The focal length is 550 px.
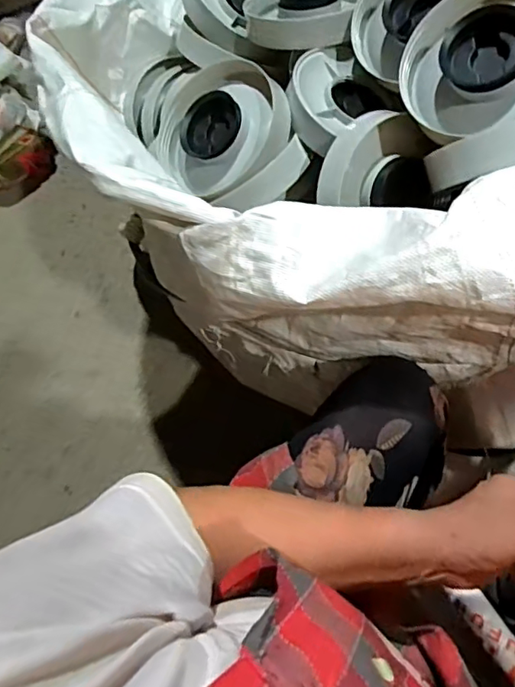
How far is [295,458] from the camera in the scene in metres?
0.509

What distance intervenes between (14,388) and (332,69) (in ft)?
2.796

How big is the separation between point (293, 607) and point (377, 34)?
0.562 meters

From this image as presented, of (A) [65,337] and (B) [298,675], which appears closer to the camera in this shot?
(B) [298,675]

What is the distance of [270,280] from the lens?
43.0cm

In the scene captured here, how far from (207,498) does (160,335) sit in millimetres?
695

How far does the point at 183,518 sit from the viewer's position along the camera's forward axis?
13.56 inches

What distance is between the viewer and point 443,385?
58.5 cm

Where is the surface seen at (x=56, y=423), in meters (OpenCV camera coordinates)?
(-0.362, 0.134, 1.055)

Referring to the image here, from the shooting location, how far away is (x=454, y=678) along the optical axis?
0.473 meters

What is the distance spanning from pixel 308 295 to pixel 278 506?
15.6cm

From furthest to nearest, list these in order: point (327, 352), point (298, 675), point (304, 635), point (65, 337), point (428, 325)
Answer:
point (65, 337)
point (327, 352)
point (428, 325)
point (304, 635)
point (298, 675)

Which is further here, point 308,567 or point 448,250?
point 308,567

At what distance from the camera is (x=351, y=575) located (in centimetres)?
41.6

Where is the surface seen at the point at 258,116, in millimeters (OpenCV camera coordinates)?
(2, -243, 553)

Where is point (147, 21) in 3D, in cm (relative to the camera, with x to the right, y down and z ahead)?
(-14.7, -43.3, 68.7)

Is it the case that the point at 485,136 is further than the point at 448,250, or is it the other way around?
the point at 485,136

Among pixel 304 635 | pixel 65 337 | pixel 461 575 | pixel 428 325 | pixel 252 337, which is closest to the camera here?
pixel 304 635

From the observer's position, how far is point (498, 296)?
1.235 feet

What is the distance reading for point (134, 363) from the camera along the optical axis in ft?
3.471

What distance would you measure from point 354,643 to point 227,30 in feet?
2.111

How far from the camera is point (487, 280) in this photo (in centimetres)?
37.3

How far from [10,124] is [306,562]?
1.111 metres
